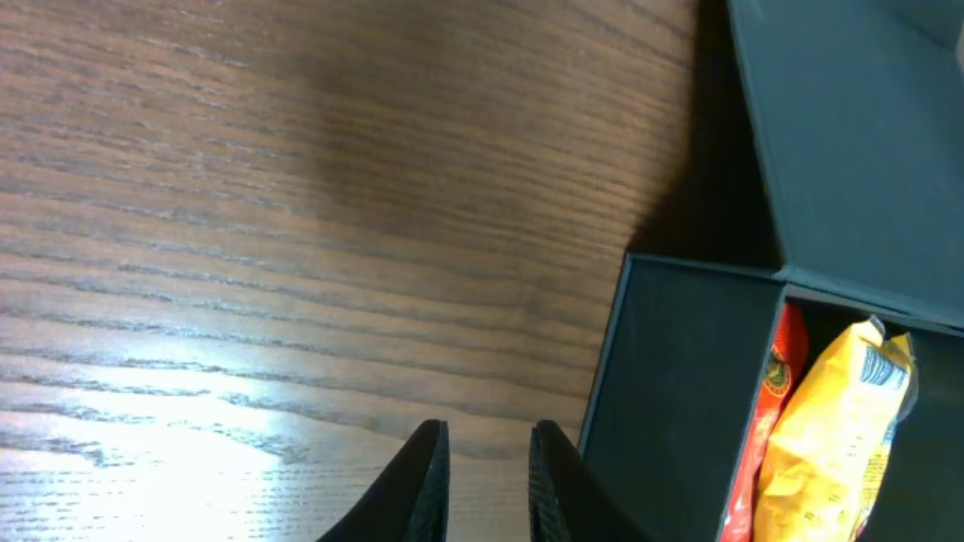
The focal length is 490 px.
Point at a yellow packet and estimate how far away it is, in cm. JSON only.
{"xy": [845, 401], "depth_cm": 22.6}
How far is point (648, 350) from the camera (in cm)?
20.9
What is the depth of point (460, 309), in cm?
20.5
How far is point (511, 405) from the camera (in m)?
0.22
